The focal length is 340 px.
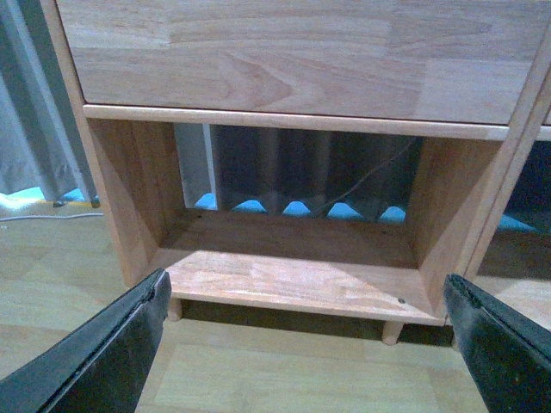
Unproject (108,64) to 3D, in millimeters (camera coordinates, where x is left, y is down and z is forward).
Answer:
(193, -171, 397)

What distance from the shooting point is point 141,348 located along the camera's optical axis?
85 mm

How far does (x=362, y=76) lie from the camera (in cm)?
36.6

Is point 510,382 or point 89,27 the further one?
point 89,27

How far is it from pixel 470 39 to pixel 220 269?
54.4cm

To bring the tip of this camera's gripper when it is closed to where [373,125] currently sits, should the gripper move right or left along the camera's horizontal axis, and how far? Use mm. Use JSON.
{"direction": "right", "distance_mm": 104}

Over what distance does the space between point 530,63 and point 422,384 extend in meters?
0.544

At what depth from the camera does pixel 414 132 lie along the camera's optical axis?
39.2 cm

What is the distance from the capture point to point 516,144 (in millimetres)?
389

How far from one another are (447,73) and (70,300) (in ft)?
2.785

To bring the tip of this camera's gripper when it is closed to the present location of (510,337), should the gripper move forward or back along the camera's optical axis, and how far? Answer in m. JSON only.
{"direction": "back", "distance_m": 0.026}

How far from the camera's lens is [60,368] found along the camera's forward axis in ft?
0.208

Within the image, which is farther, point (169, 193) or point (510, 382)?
point (169, 193)

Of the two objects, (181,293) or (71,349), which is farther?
(181,293)

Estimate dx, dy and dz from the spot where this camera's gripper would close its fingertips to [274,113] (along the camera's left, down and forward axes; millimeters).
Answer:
(10, -136, 301)

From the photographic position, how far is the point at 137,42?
1.244 feet

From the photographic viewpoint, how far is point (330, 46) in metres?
0.355

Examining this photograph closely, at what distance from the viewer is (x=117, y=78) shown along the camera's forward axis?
40.4cm

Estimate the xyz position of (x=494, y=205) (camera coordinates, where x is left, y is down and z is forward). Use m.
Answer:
(-0.282, -0.008, 0.438)

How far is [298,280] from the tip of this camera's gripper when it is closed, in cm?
57.1

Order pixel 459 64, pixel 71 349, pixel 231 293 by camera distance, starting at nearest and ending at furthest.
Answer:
1. pixel 71 349
2. pixel 459 64
3. pixel 231 293

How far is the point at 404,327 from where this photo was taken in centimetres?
72.3

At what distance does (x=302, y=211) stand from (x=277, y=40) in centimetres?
56.5

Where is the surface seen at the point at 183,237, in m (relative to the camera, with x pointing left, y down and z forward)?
(0.204, 0.060, 0.769)

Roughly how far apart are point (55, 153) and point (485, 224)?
3.583 feet

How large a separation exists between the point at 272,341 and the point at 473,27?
60.8 centimetres

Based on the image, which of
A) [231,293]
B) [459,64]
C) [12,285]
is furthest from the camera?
[12,285]
